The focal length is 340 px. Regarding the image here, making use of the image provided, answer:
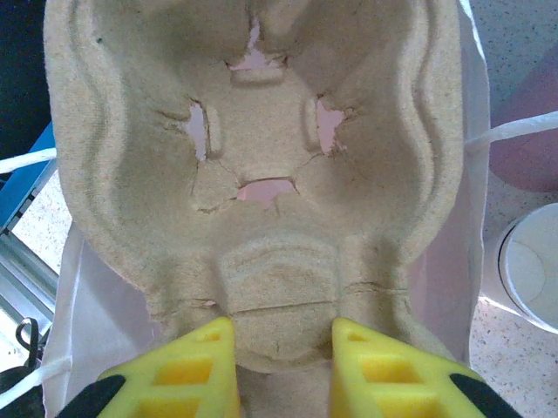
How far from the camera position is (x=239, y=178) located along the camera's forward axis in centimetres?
12.1

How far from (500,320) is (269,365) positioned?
329mm

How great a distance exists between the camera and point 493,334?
1.075ft

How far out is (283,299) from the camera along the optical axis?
89mm

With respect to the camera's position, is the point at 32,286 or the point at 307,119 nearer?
the point at 307,119

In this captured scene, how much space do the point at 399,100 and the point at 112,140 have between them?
72mm

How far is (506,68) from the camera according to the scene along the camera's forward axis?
37.8 cm

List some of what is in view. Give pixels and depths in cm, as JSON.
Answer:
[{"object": "cup", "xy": [529, 273], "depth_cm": 31.4}, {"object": "carrier", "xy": [254, 131], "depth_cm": 12.1}]

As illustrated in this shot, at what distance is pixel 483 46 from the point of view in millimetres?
388

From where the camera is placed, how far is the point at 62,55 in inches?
2.97

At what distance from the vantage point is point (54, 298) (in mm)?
430

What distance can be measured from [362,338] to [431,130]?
54 millimetres

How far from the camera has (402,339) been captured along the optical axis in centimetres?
9.1

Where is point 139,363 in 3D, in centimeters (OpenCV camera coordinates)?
(-2.8, 3.0, 6.8)

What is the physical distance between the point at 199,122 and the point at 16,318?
476 mm

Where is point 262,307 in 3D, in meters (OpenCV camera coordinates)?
(-0.005, 0.025, 0.089)

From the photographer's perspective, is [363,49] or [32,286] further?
[32,286]

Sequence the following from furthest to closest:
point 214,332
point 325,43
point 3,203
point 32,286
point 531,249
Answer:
point 3,203 → point 32,286 → point 531,249 → point 325,43 → point 214,332
